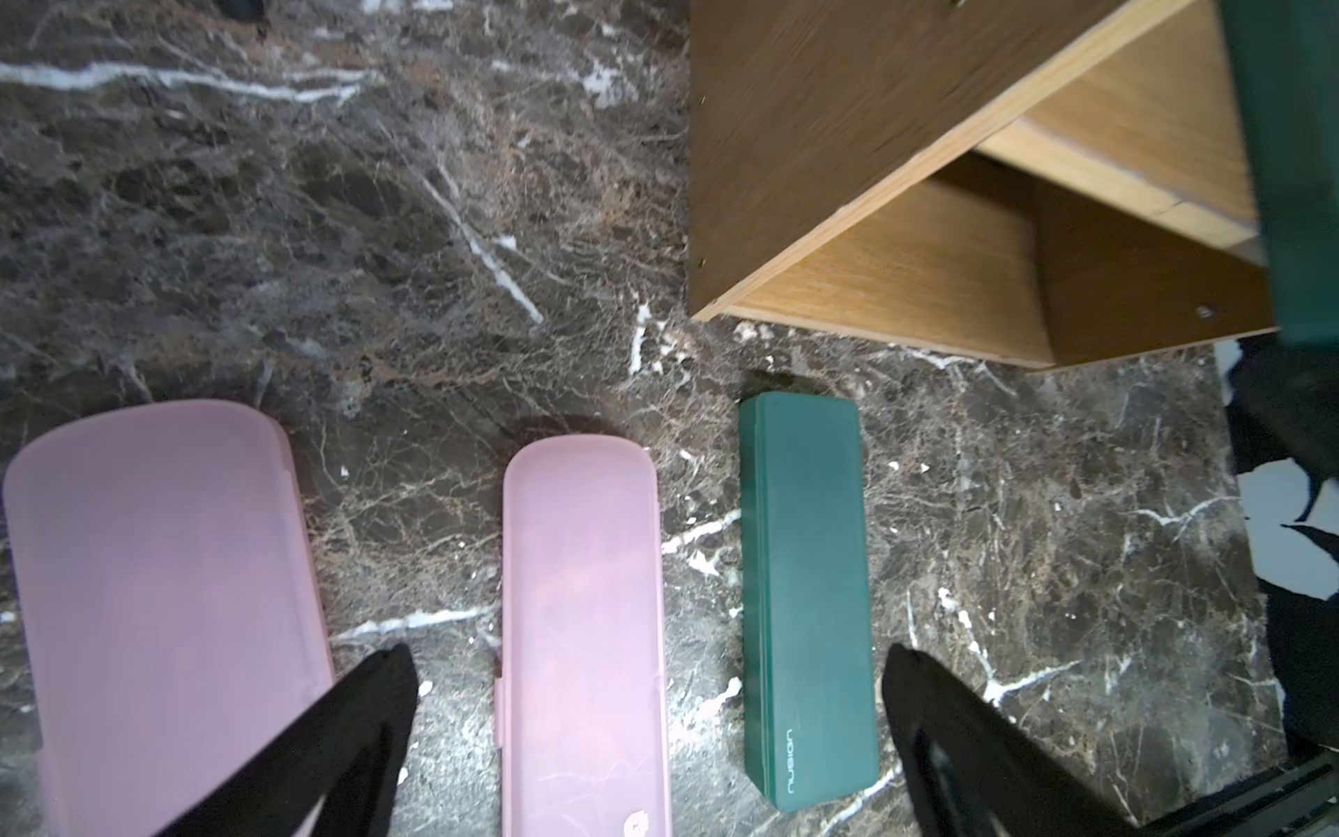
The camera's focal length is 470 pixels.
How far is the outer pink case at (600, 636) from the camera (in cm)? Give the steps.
Actual size ≈ 7.2 cm
Edges: (503, 640), (662, 634)
Size in the image = √((662 − 503)² + (640 − 634)²) = 159 px
Distance from the camera = focal length × actual size / size in the image = 470 × 7.2 / 159 = 21.3 cm
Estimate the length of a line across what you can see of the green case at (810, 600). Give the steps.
Actual size ≈ 7.1 cm
Edges: (743, 604), (869, 597)
Size in the image = √((869 − 743)² + (604 − 597)²) = 126 px
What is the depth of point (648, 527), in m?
0.23
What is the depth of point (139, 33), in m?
0.20
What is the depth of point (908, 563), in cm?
31.0
